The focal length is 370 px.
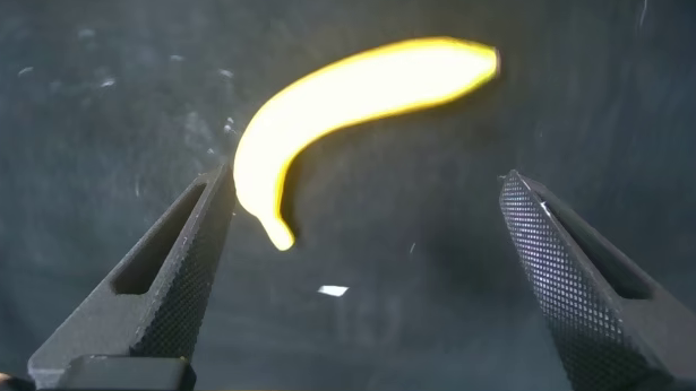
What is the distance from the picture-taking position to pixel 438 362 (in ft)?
0.95

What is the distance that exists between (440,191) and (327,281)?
11.5 centimetres

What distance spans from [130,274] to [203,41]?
8.16 inches

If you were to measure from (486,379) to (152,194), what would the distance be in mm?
305

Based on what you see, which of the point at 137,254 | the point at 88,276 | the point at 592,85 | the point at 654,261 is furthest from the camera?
the point at 88,276

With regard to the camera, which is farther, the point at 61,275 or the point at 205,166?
the point at 61,275

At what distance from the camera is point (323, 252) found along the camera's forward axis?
28.1cm

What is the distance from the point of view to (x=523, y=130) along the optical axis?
0.718 feet

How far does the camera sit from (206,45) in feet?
0.80

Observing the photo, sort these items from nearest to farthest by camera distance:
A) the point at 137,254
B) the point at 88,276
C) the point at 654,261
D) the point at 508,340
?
the point at 137,254
the point at 654,261
the point at 508,340
the point at 88,276

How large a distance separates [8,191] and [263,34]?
0.982 ft

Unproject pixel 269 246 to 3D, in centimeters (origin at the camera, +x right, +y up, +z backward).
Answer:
(-6.2, -4.1, -29.0)

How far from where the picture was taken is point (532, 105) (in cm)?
21.3

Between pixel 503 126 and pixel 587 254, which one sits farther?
pixel 503 126

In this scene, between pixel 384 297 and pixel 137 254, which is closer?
pixel 137 254

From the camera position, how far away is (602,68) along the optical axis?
0.20 m

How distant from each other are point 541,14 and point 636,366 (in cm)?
18.8

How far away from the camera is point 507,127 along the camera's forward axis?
0.723 feet

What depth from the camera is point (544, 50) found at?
202mm

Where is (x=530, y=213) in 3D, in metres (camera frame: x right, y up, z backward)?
(0.055, -0.005, -0.111)

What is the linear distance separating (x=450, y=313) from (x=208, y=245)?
217 millimetres

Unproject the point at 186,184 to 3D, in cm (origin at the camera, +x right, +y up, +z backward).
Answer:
(-12.8, 0.8, -28.8)

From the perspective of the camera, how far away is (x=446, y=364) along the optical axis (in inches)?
11.37
